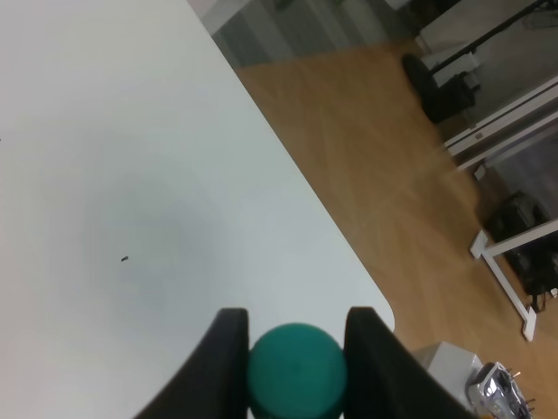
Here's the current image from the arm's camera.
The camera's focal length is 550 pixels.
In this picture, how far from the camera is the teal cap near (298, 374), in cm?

Approx. 10cm.

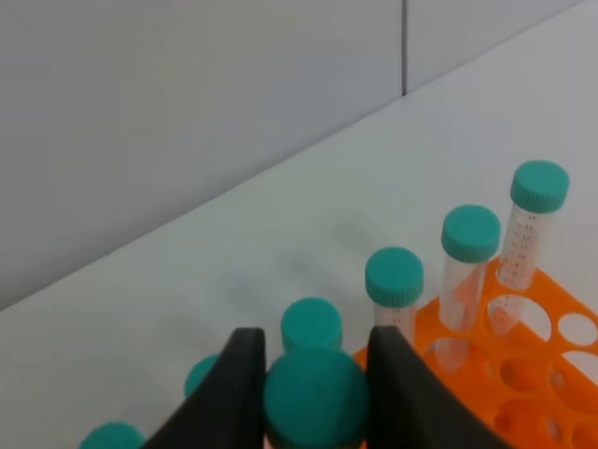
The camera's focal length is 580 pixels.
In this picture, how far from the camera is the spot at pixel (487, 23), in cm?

Approx. 59cm.

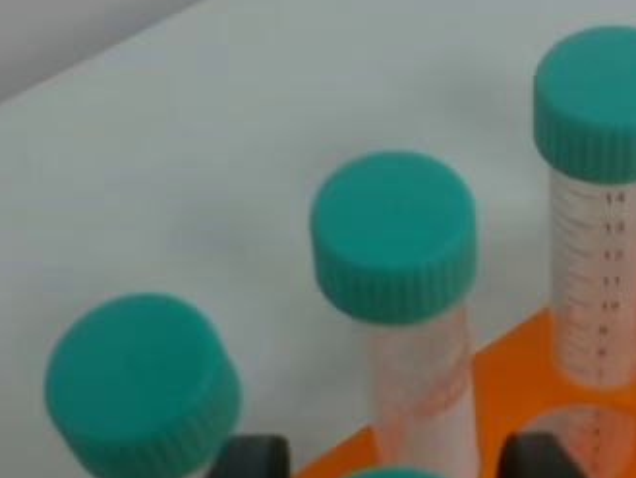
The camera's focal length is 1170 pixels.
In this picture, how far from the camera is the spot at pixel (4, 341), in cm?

Approx. 32cm.

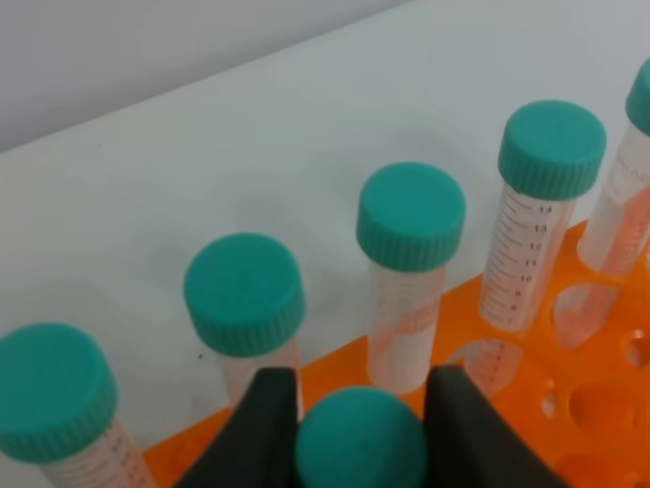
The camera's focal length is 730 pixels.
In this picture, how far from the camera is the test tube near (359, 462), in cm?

Approx. 10cm.

